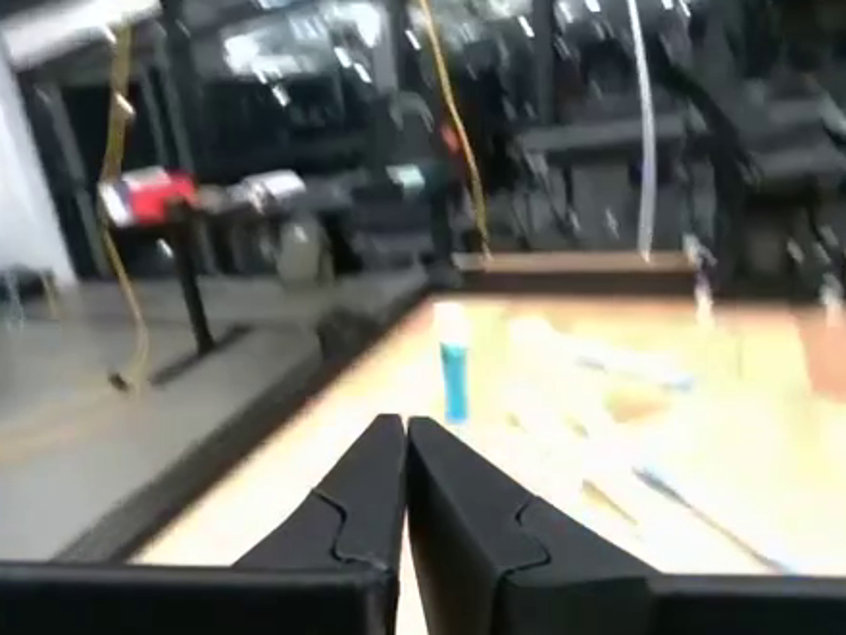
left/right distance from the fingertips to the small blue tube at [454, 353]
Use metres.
right by 0.077
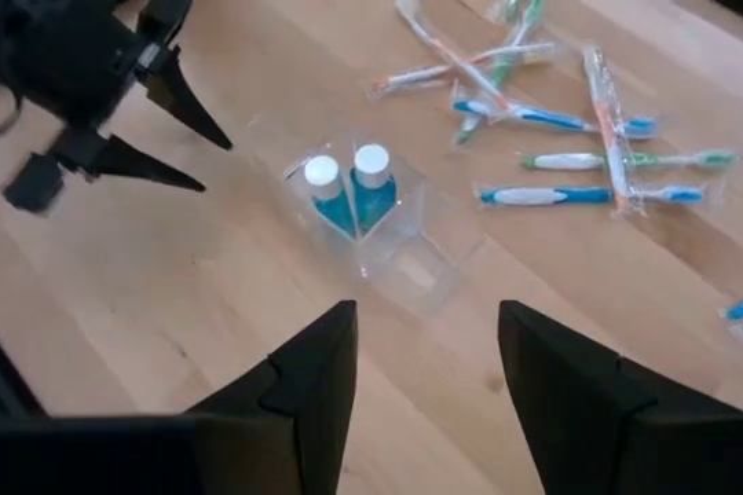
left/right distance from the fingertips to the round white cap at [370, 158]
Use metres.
left by 0.024
